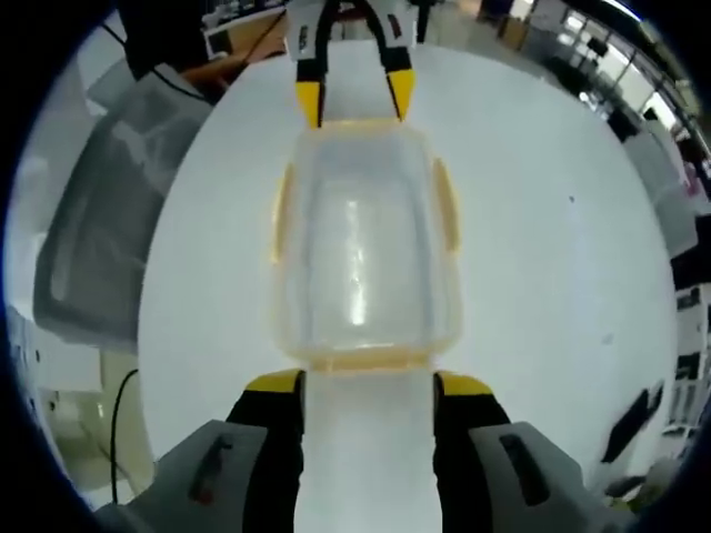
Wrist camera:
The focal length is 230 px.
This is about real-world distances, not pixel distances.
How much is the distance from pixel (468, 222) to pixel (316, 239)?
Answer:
Roughly 0.148 m
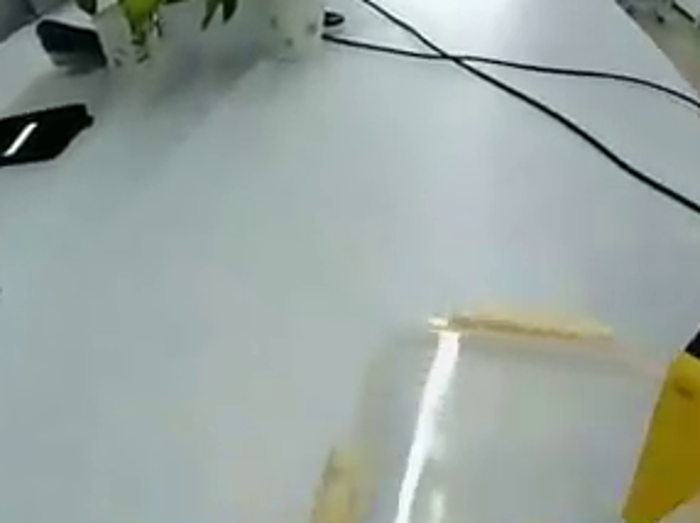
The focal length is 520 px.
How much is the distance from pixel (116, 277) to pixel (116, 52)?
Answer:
Roughly 0.356 m
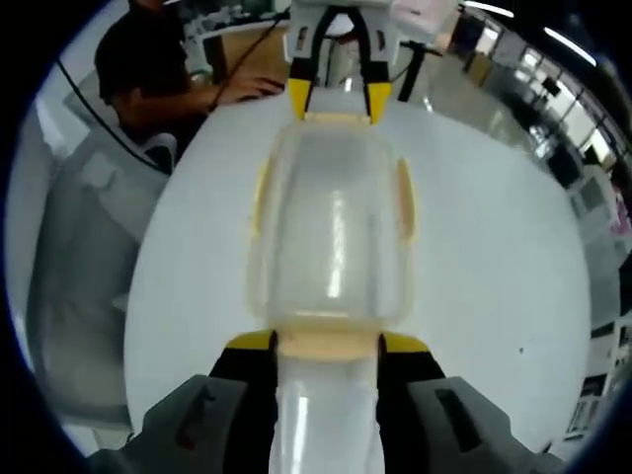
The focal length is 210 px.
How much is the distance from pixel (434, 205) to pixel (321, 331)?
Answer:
Roughly 0.235 m
